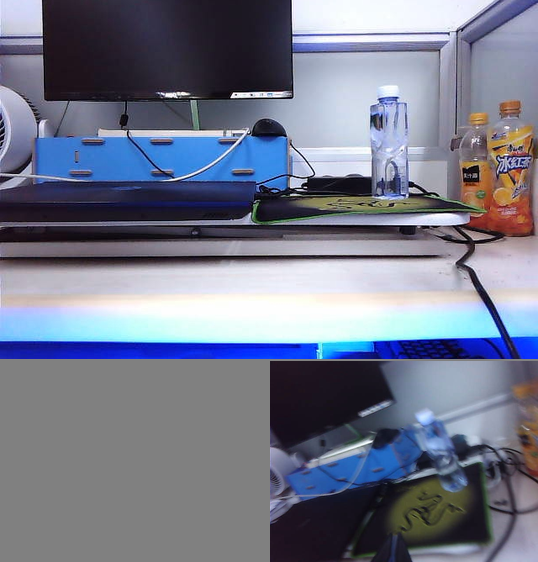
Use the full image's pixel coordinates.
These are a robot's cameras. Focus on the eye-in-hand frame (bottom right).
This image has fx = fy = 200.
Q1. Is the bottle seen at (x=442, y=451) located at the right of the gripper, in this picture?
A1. Yes

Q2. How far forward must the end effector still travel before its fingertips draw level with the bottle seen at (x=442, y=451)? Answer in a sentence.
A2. Looking down the gripper's axis, the fingertips are behind the bottle seen at (x=442, y=451) by 0.296 metres.

